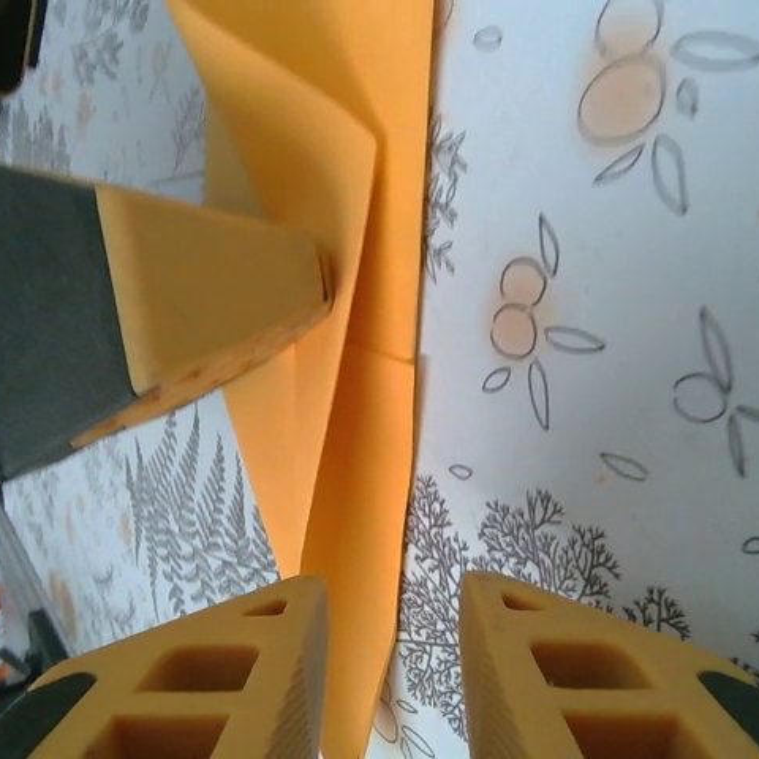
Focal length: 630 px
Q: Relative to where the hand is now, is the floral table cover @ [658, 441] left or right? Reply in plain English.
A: I'm going with right.
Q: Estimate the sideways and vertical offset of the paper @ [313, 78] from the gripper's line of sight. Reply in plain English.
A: 1.6 centimetres to the left and 7.1 centimetres up, then it's aligned.
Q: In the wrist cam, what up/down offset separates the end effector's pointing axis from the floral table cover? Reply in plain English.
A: Estimate: 2.6 centimetres up.
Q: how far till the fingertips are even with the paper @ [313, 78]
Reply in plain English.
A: 7.2 centimetres or so.
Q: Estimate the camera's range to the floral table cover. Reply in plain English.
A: About 8.6 centimetres.
